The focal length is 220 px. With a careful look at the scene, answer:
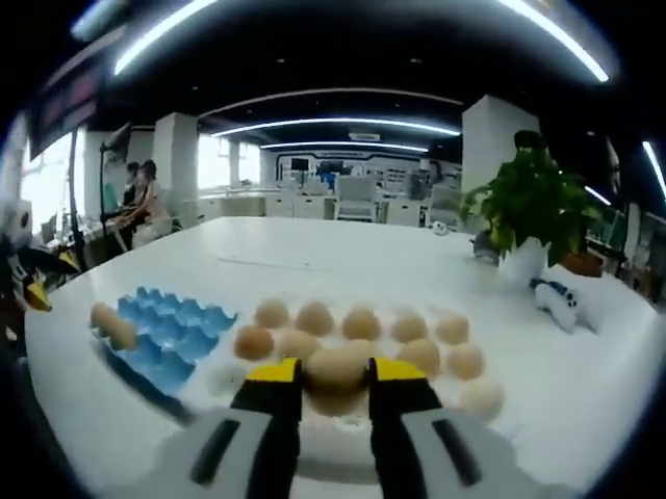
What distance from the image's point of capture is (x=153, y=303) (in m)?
0.223

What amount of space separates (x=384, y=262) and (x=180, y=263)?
520mm

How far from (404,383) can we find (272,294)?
12.13 inches

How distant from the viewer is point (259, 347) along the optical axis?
0.591 feet

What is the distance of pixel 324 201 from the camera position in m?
2.571

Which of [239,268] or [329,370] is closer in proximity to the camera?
[329,370]

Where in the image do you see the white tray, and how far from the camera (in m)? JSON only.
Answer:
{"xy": [343, 442], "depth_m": 0.110}

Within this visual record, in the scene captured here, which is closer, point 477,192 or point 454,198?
point 477,192

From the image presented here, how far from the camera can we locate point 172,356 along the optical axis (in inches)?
6.15

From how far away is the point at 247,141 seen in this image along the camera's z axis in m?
5.317

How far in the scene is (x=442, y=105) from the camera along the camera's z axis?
2908 mm

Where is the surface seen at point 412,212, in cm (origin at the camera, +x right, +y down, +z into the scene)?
(90.6, -53.3, 243.6)

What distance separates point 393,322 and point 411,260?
348 mm

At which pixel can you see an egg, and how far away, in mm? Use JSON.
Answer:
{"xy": [335, 371], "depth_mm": 98}

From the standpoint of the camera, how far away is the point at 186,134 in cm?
300.4

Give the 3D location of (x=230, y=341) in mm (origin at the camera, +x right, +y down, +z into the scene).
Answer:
(-107, 86, 193)

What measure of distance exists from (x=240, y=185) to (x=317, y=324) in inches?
244.16

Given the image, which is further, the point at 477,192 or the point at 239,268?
the point at 477,192

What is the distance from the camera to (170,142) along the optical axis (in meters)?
2.700
